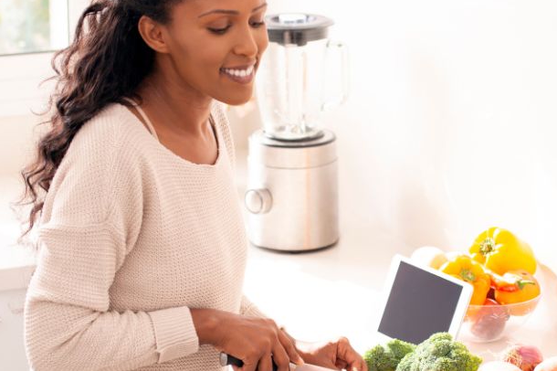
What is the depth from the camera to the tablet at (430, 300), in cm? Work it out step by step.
Edges: (386, 294), (465, 314)
Real size across the line of sight ≈ 12.1 cm
Size in the image = √((465 − 386)² + (314 − 294)²) = 81 px
Focal length ≈ 1860 px
Distance from the camera = focal length × real size ÷ size in the image = 1860 × 12.1 ÷ 81 = 277.9 cm
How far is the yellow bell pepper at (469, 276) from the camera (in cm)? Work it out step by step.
Edges: (449, 259), (486, 300)
Real size across the line of sight ≈ 8.3 cm
Size in the image = √((486 − 449)² + (300 − 259)²) = 55 px
Distance from the camera = focal length × real size ÷ size in the image = 1860 × 8.3 ÷ 55 = 280.7 cm
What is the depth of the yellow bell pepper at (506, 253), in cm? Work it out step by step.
Edges: (480, 232), (534, 274)
Real size across the line of sight ≈ 10.2 cm
Size in the image = √((534 − 480)² + (274 − 232)²) = 68 px
Distance from the camera = focal length × real size ÷ size in the image = 1860 × 10.2 ÷ 68 = 279.0 cm
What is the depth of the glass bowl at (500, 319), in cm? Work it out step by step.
Edges: (460, 338), (541, 296)
Real size across the line of sight ≈ 13.5 cm
Size in the image = √((541 − 460)² + (338 − 296)²) = 91 px
Distance from the camera = focal length × real size ÷ size in the image = 1860 × 13.5 ÷ 91 = 275.9 cm
